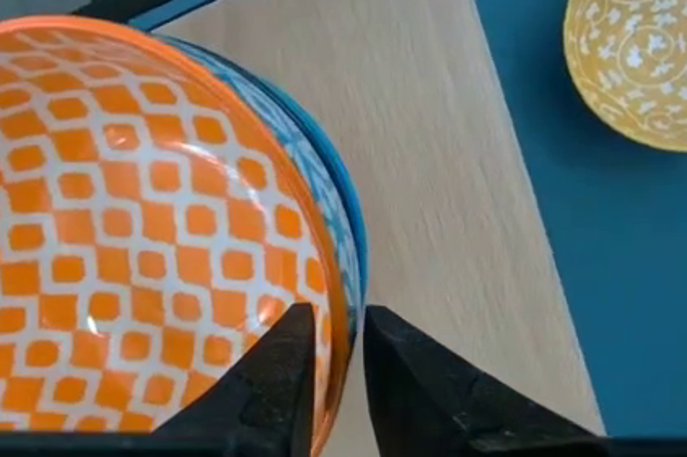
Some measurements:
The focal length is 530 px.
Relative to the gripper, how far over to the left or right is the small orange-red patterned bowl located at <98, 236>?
Left by 6.8 cm
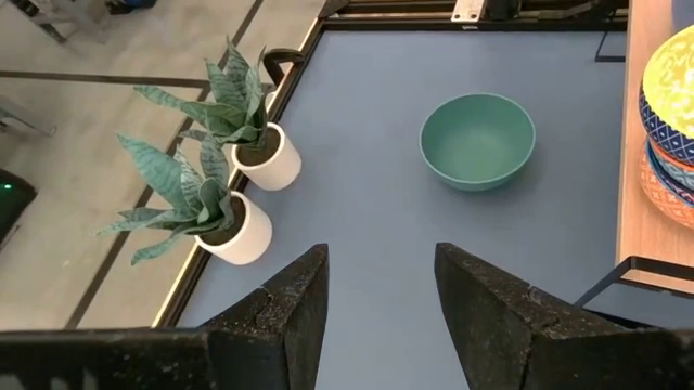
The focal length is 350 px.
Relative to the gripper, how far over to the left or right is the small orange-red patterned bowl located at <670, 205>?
Right by 23.3 cm
